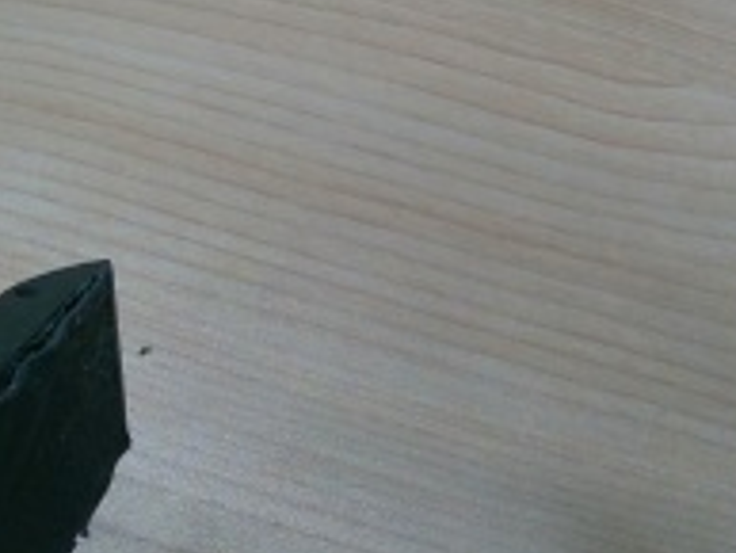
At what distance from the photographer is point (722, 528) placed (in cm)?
12.3

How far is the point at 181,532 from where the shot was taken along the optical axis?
0.122 metres

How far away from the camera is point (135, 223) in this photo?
0.500ft

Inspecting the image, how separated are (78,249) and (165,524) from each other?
0.054 meters

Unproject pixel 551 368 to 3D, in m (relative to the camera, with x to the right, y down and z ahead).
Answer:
(0.030, 0.015, 0.137)

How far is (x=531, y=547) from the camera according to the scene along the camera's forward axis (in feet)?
0.399

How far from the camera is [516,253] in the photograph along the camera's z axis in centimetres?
15.0

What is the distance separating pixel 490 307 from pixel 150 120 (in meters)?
0.078

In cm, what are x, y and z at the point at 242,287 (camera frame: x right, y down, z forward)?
(-2.2, 0.2, 14.5)

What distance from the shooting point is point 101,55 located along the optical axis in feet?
0.577

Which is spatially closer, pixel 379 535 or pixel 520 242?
pixel 379 535

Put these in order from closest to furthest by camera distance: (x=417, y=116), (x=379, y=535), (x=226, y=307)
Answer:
(x=379, y=535) < (x=226, y=307) < (x=417, y=116)

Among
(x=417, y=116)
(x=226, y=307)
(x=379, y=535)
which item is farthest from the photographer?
(x=417, y=116)

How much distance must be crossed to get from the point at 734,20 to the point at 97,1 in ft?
0.472

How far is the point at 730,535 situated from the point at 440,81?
0.101 m

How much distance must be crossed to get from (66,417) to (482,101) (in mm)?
115

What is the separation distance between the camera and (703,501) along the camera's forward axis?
12.5cm

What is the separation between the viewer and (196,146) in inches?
6.39

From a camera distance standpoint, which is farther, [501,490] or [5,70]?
[5,70]

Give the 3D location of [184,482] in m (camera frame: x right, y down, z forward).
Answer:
(-0.028, 0.031, 0.126)

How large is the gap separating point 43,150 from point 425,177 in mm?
75

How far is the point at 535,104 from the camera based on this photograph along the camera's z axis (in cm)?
17.0

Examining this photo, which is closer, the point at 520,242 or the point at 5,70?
the point at 520,242
